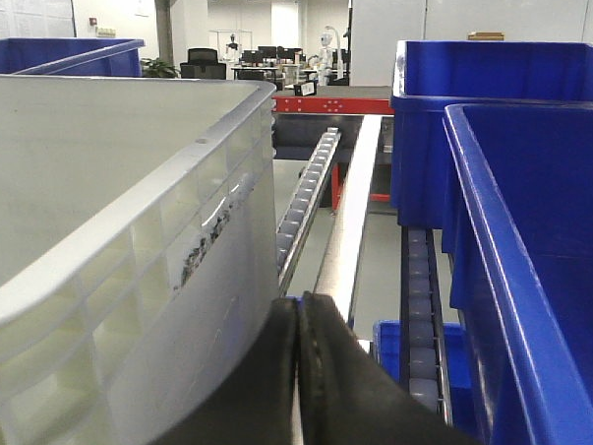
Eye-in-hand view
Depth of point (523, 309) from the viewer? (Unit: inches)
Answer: It's roughly 7.7 in from the lens.
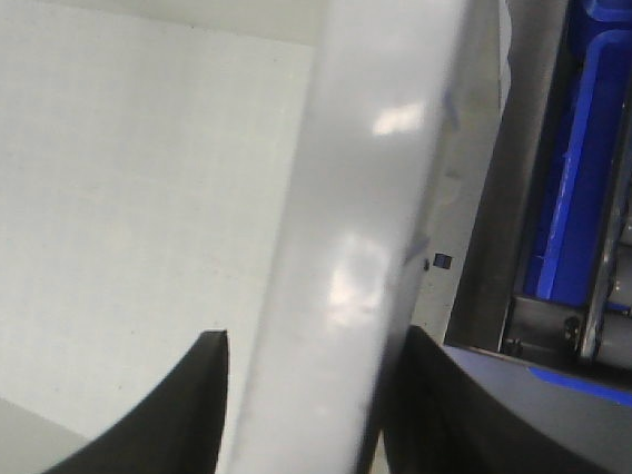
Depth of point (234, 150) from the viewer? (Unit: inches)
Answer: It's roughly 12.2 in from the lens.
